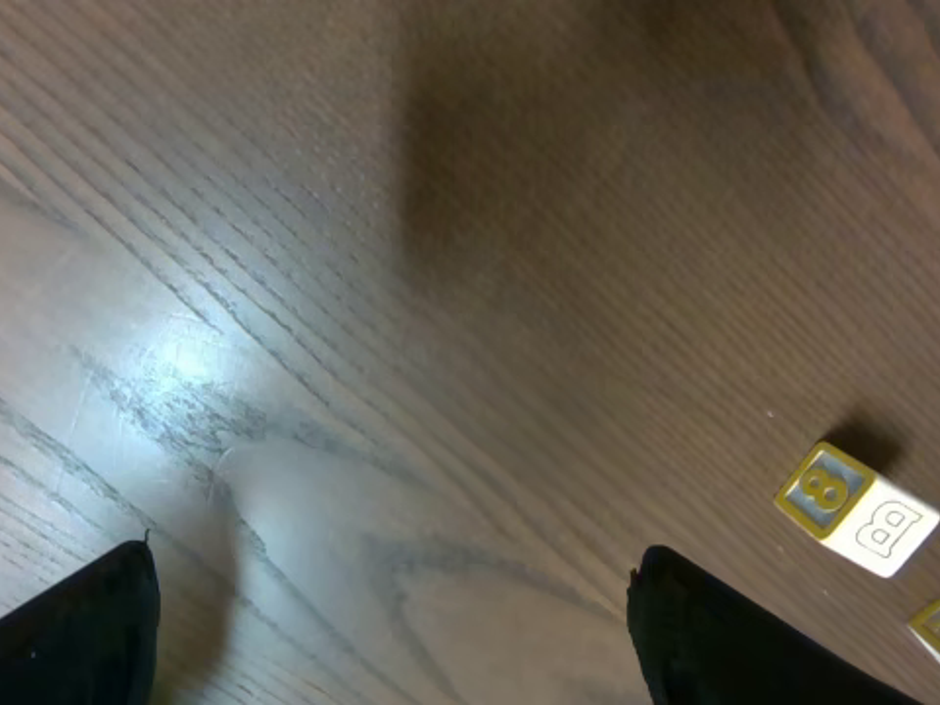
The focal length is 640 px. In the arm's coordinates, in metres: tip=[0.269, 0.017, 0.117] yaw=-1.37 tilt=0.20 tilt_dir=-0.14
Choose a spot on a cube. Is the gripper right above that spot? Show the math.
Cube: at (868, 519)
Spot straight below the gripper: (369, 354)
Error right in the picture ≈ 0.166 m
Error up in the picture ≈ -0.049 m
Picture right, in the arm's axes = (cos(yaw), sin(yaw)) = (cos(-1.37), sin(-1.37)) = (0.199, -0.980)
Picture up, in the arm's axes = (-sin(yaw), cos(yaw)) = (0.980, 0.199)
Move = error right × picture right + error up × picture up = 0.166 × (0.199, -0.980) + (-0.049) × (0.980, 0.199) = (-0.015, -0.172) m
New position = tip + move = (0.269, 0.017) + (-0.015, -0.172) = (0.254, -0.155) m
Length of the move = √((-0.015)² + (-0.172)²) = 0.173 m
Lined up (within 0.02 m)? 0.173 ≥ 0.02, so no
